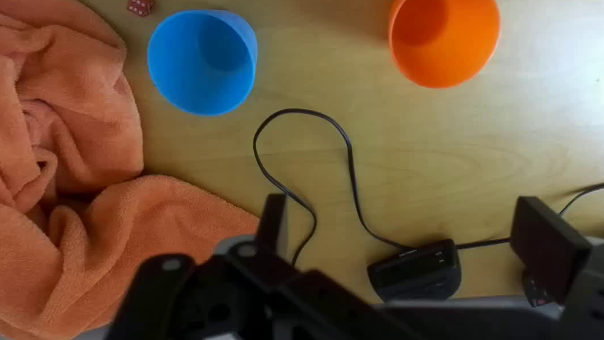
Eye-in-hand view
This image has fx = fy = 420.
Verify: the spot at pixel x=12, y=274 has smaller depth from the camera than the spot at pixel x=340, y=175. True or false? Answer: true
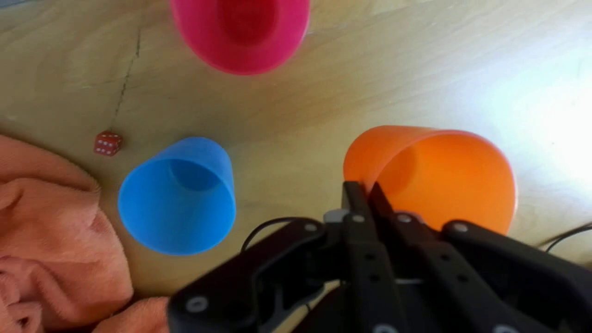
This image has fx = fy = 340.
Verify: the spot at pixel x=525, y=225 has smaller depth from the camera than the spot at pixel x=114, y=83. True or false? Answer: false
